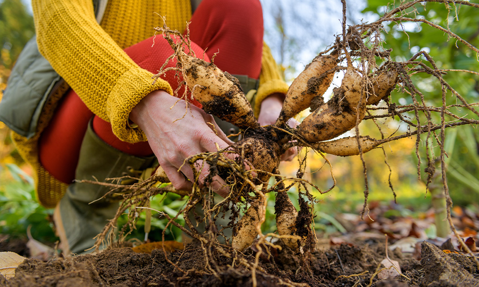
| the yellow sweater cuff at pixel (129, 100) distance from lens | 16.6in |
| the pale tan tuber at pixel (336, 111) grasp width | 2.0in |
| grip width for the yellow sweater cuff at pixel (129, 100) | 3.8in |
